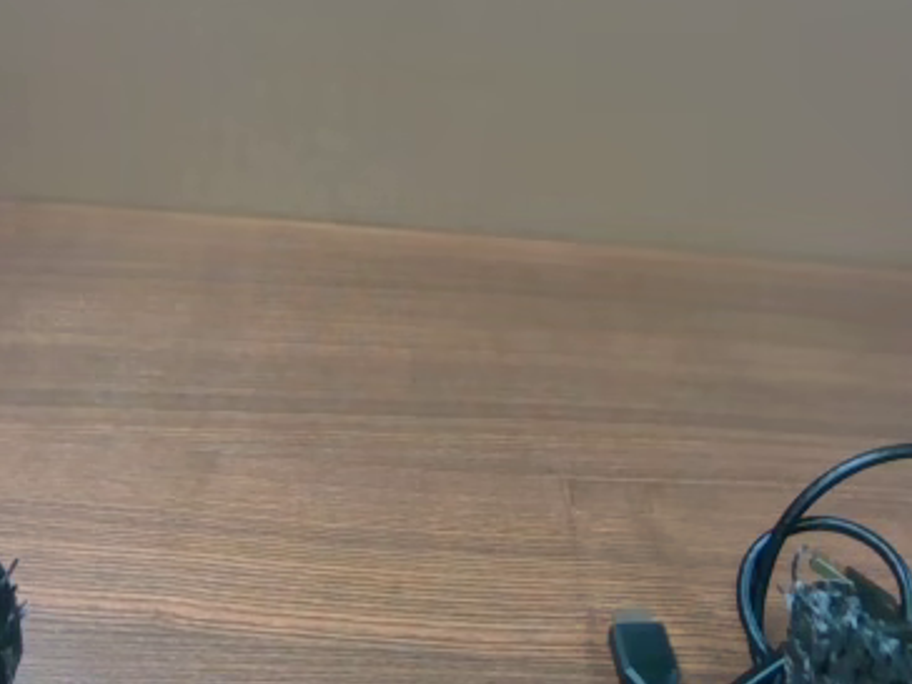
Input: I'm trying to aim at the black plug at (642, 647) — tell me the sideways and up/down shift. (in centimeters) Format: JSON Positive means right and down.
Output: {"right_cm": 8.0, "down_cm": 15.7}
Input: From where this photo was taken, how far away is the black plug at (642, 647)? (in centimeters) Format: JSON
Output: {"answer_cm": 28.8}
